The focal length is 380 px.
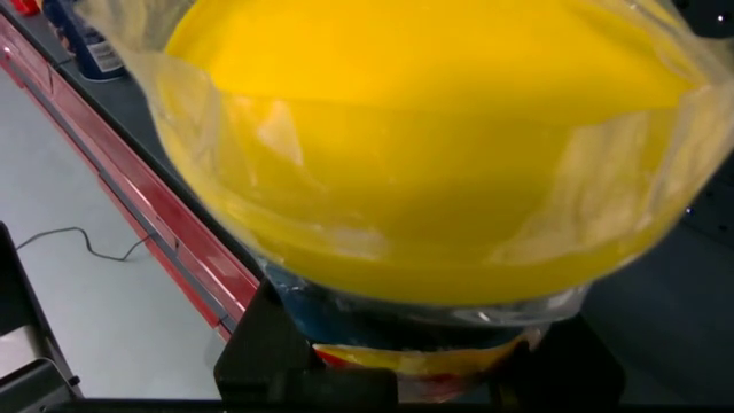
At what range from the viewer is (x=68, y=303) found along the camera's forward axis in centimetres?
124.0

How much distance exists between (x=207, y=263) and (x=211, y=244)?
0.071 feet

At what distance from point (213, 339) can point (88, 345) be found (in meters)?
0.39

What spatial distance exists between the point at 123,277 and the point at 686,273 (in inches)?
57.41

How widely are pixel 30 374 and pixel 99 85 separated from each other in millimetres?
331

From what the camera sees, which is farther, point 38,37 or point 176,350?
point 176,350

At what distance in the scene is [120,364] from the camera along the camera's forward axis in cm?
112.8

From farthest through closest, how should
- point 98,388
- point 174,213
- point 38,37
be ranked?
point 98,388, point 38,37, point 174,213

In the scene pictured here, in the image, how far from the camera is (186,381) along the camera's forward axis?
3.582 ft

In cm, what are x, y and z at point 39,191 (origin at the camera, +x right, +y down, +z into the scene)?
(-128.1, -7.1, 149.7)

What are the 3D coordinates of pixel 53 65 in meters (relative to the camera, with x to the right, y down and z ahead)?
(-0.403, -0.185, 0.491)

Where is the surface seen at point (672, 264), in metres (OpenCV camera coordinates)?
(0.251, 0.045, 0.310)

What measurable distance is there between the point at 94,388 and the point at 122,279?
1.093 ft

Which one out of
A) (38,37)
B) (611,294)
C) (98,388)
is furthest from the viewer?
(98,388)

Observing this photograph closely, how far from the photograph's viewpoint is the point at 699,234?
0.33m

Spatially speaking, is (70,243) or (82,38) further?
(70,243)

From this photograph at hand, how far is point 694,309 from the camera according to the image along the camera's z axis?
28.6 cm

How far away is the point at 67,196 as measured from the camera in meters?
1.48

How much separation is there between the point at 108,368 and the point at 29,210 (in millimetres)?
771

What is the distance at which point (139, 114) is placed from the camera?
1.394ft

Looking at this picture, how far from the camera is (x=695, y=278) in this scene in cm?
30.2

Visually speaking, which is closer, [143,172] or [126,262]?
[143,172]

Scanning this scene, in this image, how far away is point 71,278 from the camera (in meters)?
1.29
